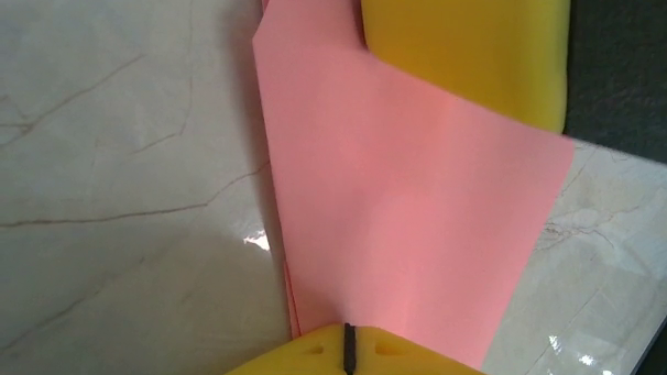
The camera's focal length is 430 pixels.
Input: Is the pink paper at pixel (416,195) on the gripper's line, within 4.8 cm? (yes/no)
Output: yes
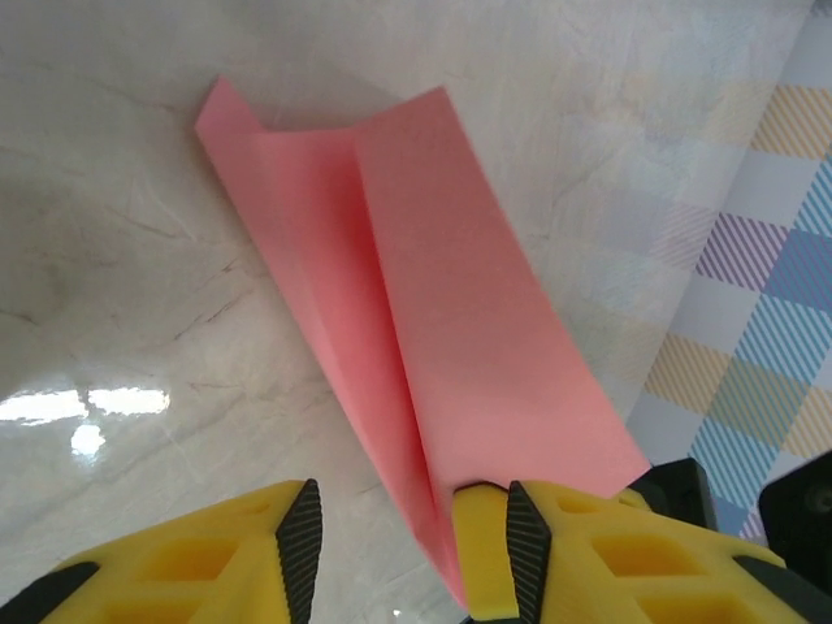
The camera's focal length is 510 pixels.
Input: Is the pink paper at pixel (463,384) on the gripper's line, within 3 cm? (yes/no)
Output: yes
